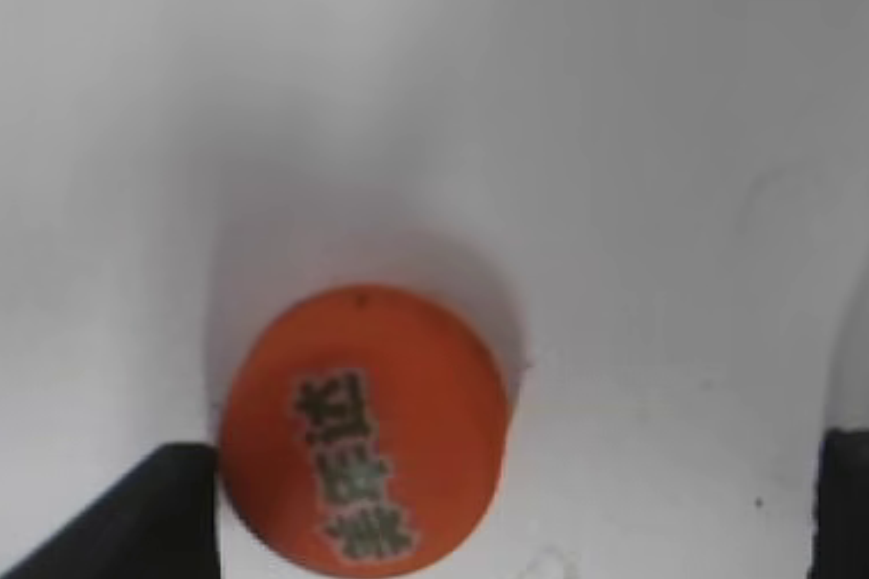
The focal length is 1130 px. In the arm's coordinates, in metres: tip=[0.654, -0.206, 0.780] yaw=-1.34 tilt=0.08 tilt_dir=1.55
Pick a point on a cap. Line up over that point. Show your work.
Cap: at (362, 430)
Where the gripper would land: (523, 500)
Gap right in the image ≈ -0.015 m
Gap up in the image ≈ 0.015 m
Image right, in the arm's axes = (cos(yaw), sin(yaw)) = (cos(-1.34), sin(-1.34)) = (0.229, -0.973)
Image up, in the arm's axes = (-sin(yaw), cos(yaw)) = (0.973, 0.229)
Move = gap right × image right + gap up × image up = -0.015 × (0.229, -0.973) + 0.015 × (0.973, 0.229) = (0.011, 0.018) m
New position = tip + move = (0.654, -0.206) + (0.011, 0.018) = (0.665, -0.188) m
Distance to move = √(0.011² + 0.018²) = 0.021 m
Lined up to begin with (within 0.02 m)? 0.021 ≥ 0.02, so no
